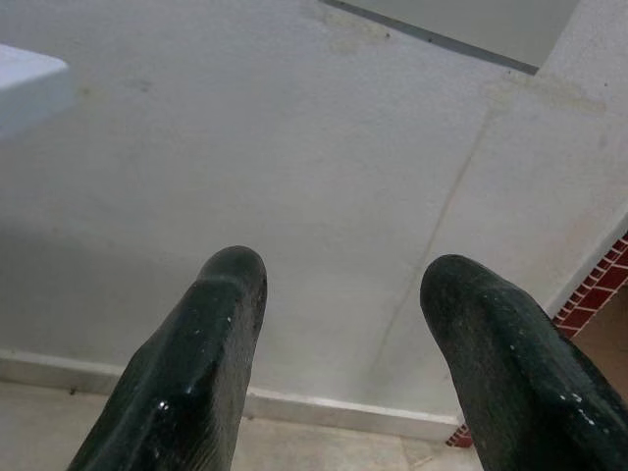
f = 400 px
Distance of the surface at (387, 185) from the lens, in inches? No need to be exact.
Around 23 in
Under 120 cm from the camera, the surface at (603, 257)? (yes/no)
Yes
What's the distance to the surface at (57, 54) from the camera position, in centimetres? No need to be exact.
Around 48 cm
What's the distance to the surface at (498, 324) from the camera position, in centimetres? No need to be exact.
Around 7 cm
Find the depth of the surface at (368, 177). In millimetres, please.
Around 586 mm
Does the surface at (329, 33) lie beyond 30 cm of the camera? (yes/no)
Yes
